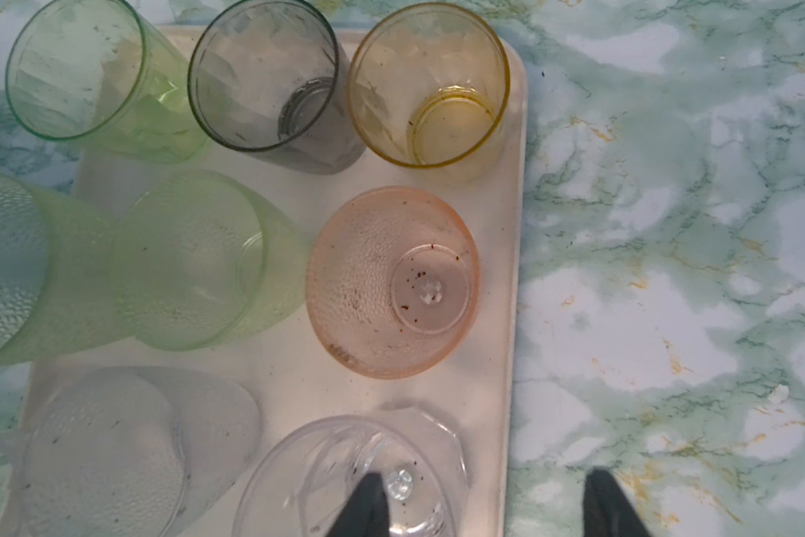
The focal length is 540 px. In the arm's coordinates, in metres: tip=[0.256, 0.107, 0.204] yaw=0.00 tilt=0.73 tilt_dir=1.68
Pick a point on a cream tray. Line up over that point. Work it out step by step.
Cream tray: at (507, 310)
Spot straight below the gripper: (512, 398)
Gap right in the image ≈ -0.002 m
Gap up in the image ≈ 0.042 m
Image right, in the arm's axes = (cos(yaw), sin(yaw)) = (cos(0.00), sin(0.00)) = (1.000, 0.000)
Image up, in the arm's axes = (-sin(yaw), cos(yaw)) = (0.000, 1.000)
Move = gap right × image right + gap up × image up = -0.002 × (1.000, 0.000) + 0.042 × (0.000, 1.000) = (-0.002, 0.042) m
Goal = tip + move = (0.256, 0.107) + (-0.002, 0.042) = (0.254, 0.149) m
Length of the move = √((-0.002)² + 0.042²) = 0.042 m
Lined up to begin with (within 0.02 m)? 0.042 ≥ 0.02, so no
